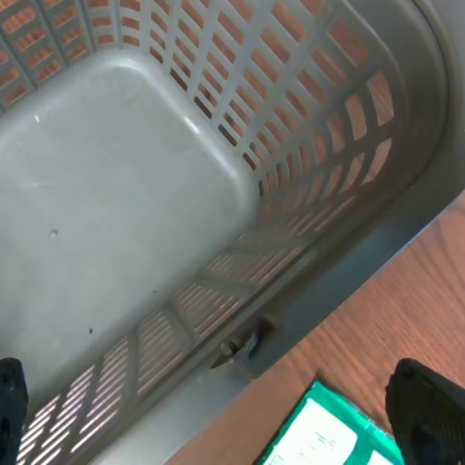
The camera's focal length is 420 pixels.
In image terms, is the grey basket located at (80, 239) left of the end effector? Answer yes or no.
Yes.

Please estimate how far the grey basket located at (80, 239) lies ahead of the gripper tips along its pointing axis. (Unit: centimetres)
29.0

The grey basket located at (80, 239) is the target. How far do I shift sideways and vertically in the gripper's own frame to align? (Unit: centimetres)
left: 12.1 and down: 11.2

